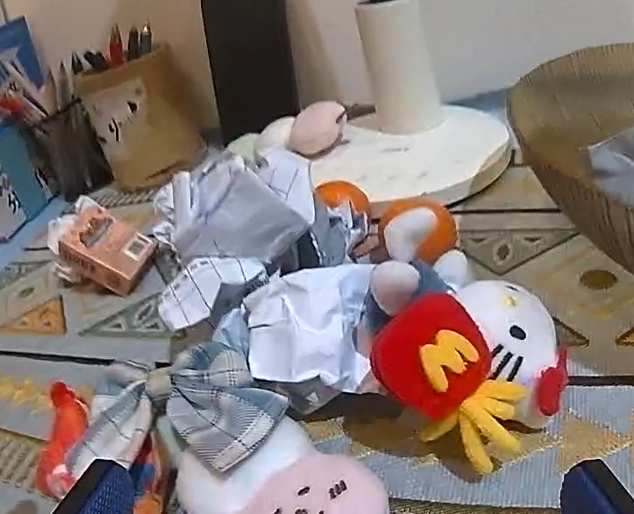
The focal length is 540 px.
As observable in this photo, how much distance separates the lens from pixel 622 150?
0.787ft

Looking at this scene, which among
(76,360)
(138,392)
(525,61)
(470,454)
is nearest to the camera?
(470,454)

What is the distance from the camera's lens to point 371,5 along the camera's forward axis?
0.340 m

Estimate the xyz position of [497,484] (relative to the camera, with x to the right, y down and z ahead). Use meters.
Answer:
(0.061, 0.077, 0.164)

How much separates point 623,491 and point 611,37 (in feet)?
1.296

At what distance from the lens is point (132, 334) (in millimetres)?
298

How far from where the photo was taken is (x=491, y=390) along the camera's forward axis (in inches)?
6.38

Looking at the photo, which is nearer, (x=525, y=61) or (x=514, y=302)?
(x=514, y=302)

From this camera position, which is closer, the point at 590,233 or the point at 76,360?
the point at 590,233

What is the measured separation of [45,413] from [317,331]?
0.173 meters

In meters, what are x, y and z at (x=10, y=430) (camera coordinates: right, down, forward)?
(-0.173, 0.092, 0.255)

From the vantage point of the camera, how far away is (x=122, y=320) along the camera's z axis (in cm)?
31.4

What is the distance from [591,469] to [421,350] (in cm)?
7.4

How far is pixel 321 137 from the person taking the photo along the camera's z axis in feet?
1.240

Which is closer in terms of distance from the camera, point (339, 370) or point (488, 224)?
point (339, 370)

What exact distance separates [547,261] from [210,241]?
16.3 centimetres

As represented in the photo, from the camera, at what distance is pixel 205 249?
0.223 meters

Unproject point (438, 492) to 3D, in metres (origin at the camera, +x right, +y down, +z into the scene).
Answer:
(0.041, 0.080, 0.169)

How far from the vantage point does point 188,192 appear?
22.9 centimetres

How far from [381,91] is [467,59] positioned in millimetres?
96

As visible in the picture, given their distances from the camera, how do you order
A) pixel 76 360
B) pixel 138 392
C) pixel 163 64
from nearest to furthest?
1. pixel 138 392
2. pixel 76 360
3. pixel 163 64

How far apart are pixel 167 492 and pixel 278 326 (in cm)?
7.8

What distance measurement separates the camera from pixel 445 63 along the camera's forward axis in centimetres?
42.3
